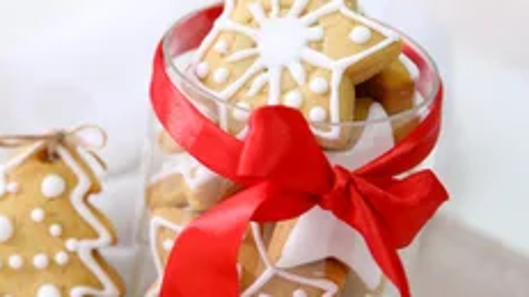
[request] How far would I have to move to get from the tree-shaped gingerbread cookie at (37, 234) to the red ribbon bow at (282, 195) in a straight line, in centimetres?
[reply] about 10.2 centimetres
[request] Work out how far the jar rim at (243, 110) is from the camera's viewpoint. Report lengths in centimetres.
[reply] about 86.0 centimetres
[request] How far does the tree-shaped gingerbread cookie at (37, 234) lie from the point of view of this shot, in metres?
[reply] about 0.919 metres
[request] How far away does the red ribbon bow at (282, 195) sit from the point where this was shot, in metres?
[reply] about 0.852 metres
